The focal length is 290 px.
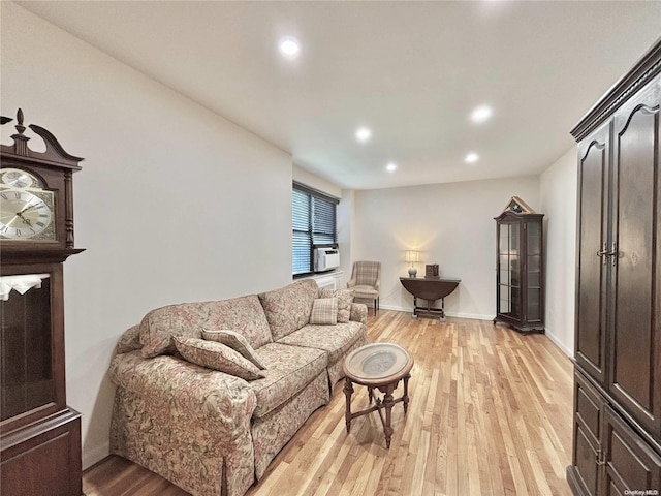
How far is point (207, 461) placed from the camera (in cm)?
147

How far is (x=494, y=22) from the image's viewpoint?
1.47 metres

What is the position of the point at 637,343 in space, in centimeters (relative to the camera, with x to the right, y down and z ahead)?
(114, 35, 106)

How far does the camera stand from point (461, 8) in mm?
1391

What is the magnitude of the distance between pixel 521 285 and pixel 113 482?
5.00m

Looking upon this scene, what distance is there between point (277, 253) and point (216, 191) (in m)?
1.12

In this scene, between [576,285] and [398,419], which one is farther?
[398,419]

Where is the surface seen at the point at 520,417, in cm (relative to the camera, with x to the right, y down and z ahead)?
(147, 132, 222)

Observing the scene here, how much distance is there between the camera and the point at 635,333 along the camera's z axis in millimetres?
1072

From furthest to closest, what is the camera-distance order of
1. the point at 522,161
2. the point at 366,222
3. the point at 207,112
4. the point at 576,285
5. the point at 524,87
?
1. the point at 366,222
2. the point at 522,161
3. the point at 207,112
4. the point at 524,87
5. the point at 576,285

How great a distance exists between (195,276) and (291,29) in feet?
6.23

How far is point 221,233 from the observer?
2660mm

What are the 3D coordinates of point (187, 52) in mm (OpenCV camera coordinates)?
(-870, -1190, 1740)

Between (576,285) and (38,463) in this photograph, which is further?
(576,285)

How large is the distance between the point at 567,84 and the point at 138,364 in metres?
3.41

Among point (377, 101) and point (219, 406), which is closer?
point (219, 406)

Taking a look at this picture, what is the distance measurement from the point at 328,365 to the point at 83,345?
5.56ft

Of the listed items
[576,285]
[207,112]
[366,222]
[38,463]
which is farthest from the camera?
[366,222]

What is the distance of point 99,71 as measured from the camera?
5.81 ft

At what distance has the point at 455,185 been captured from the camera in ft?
17.6

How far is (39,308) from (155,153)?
1253 mm

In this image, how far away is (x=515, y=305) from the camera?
4.47 meters

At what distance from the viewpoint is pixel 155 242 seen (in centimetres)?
210
